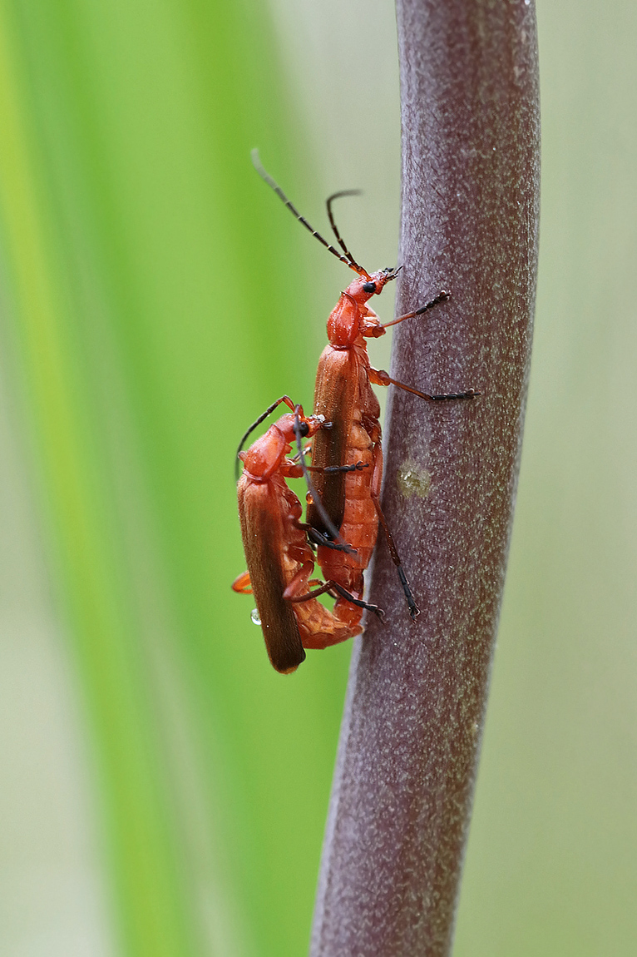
Q1. Pixel (428, 684): more than 14mm from the lens or not? (Y/N)
A1. Y

Q2. Is distance camera to the red soldier beetle located at (352, 418) smaller than 90mm? (Y/N)
A2. Y

Q3. Estimate the distance from the camera to pixel (296, 190). I need it in millimetres.
A3. Close to 40mm.

Q4. Say the depth of pixel (214, 443). I need it in millimetres.
A4. Roughly 34mm.

Q5. What's the camera's distance to pixel (235, 30), in millimetres?
A5. I'd say 33mm.

